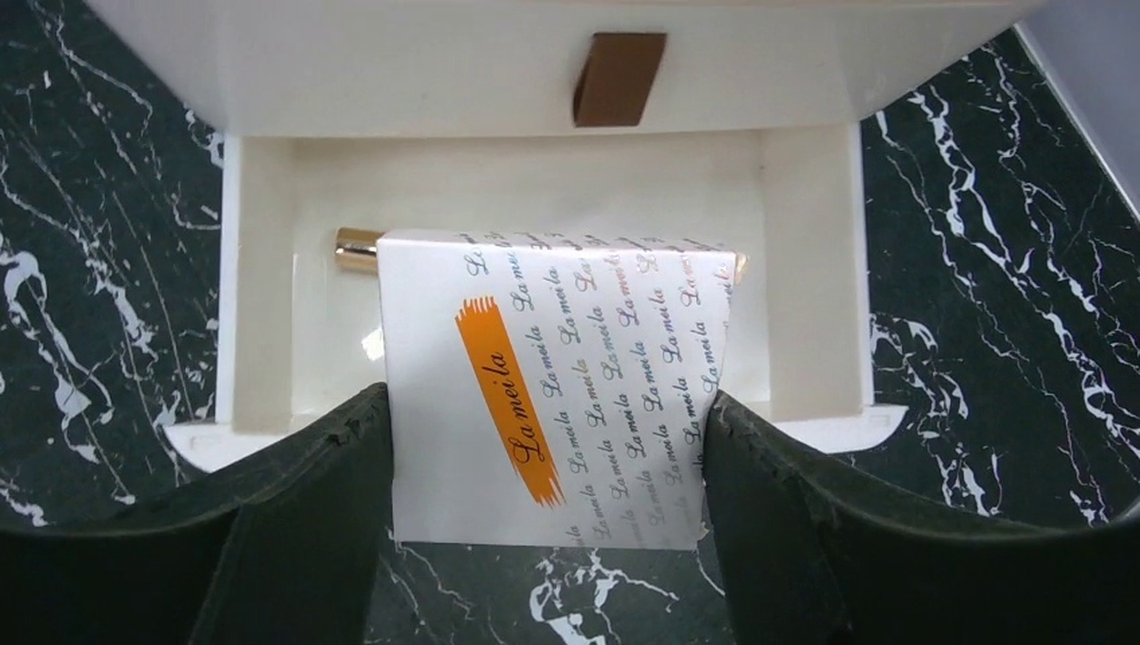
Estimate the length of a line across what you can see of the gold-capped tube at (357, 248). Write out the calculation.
True size ≈ 1.8 cm
Opposite edges: (354, 272), (360, 229)
Size in pixels = sqrt((360 - 354)^2 + (272 - 229)^2) = 43 px
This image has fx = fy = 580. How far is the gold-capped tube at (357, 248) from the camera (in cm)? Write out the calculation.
Depth = focal length * true size / size in pixels = 580 * 1.8 / 43 = 24.3 cm
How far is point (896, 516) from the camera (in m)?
0.07
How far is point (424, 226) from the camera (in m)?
0.27
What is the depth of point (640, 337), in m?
0.12
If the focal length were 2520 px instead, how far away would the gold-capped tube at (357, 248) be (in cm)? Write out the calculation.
Depth = focal length * true size / size in pixels = 2520 * 1.8 / 43 = 105.5 cm
